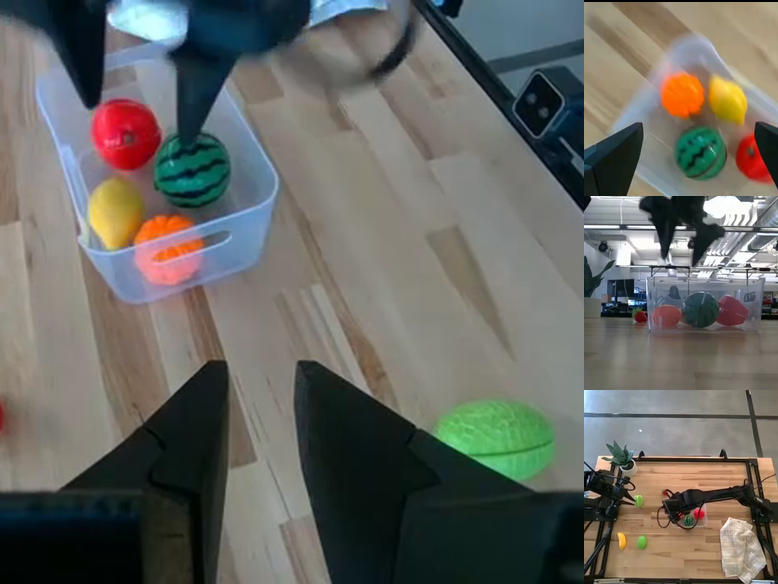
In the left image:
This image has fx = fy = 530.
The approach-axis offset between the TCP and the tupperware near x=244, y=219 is 0.248 metres.
